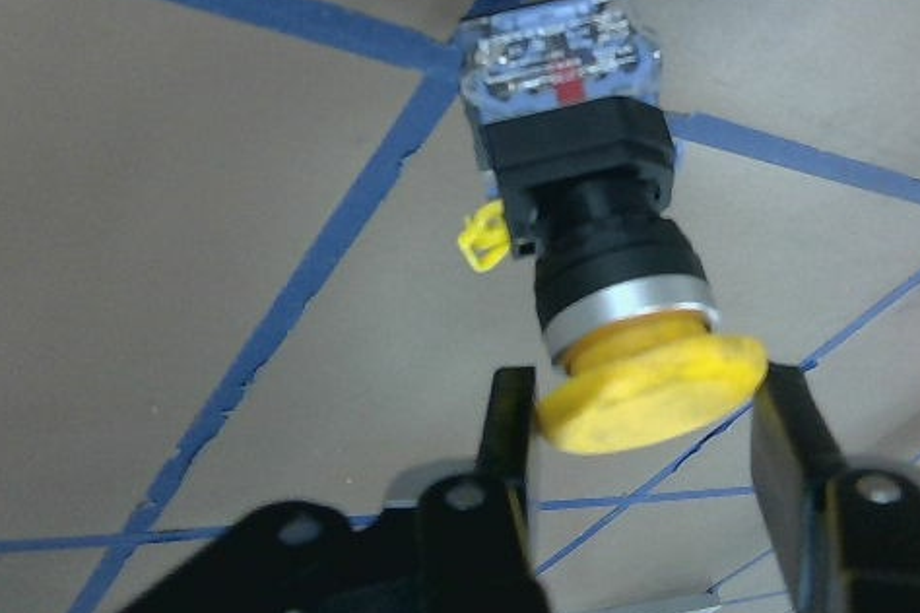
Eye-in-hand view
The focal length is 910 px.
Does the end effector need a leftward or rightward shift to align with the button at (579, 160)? Left
